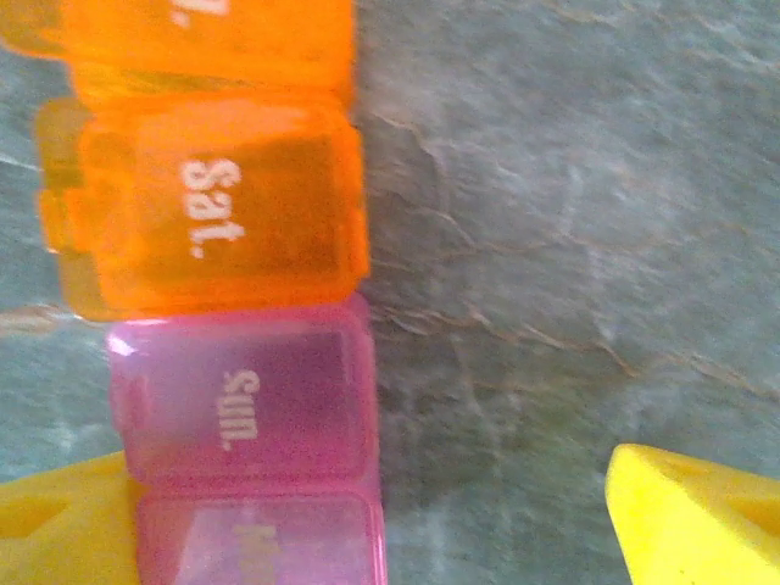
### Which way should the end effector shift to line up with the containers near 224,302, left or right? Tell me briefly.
Horizontally, the containers near 224,302 is offset from the gripper to the left.

